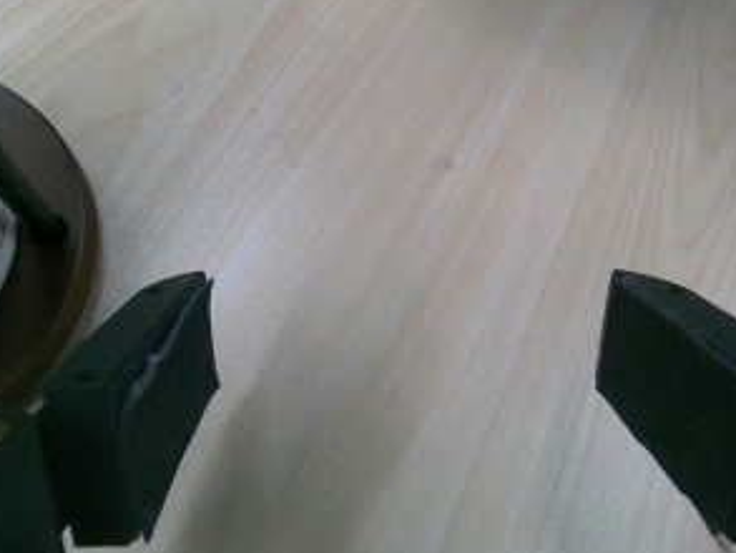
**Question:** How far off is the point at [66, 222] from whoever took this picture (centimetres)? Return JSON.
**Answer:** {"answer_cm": 13}

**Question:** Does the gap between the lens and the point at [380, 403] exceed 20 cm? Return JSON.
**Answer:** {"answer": false}

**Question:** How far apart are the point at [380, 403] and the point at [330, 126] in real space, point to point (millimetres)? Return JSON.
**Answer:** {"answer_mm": 85}

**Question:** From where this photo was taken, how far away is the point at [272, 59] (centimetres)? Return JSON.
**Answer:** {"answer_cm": 17}

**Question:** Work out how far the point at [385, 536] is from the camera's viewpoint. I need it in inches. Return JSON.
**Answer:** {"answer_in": 5}

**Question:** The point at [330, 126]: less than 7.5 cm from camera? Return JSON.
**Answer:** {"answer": false}

